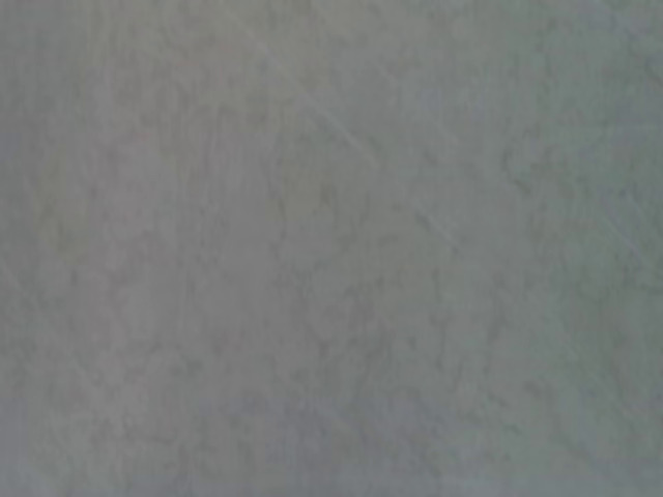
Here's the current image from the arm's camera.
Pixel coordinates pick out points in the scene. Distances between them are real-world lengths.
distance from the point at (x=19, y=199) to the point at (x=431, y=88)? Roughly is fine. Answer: approx 424 mm
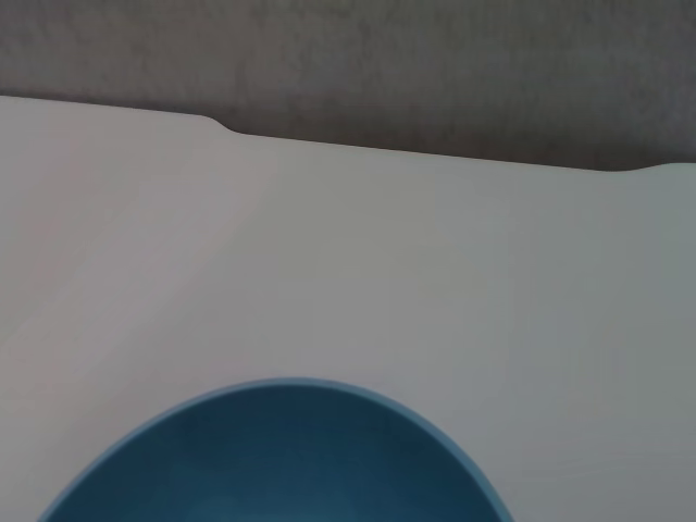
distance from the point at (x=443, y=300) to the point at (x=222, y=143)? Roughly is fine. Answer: approx 272 mm
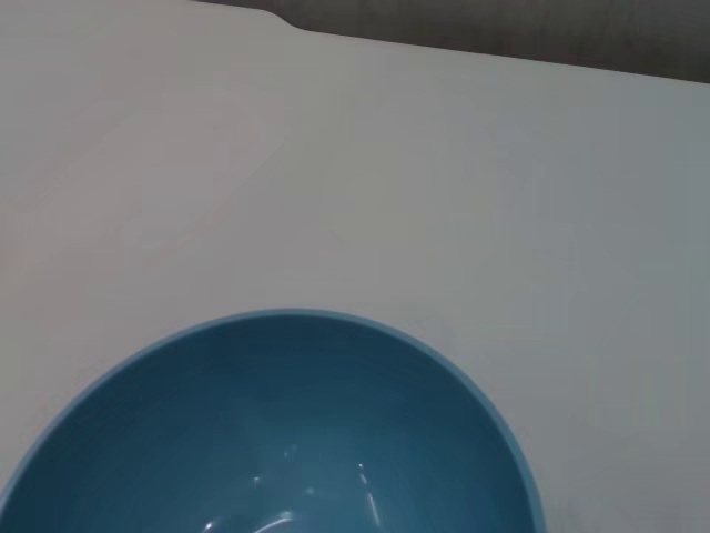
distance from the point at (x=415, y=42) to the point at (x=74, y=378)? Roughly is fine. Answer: approx 372 mm
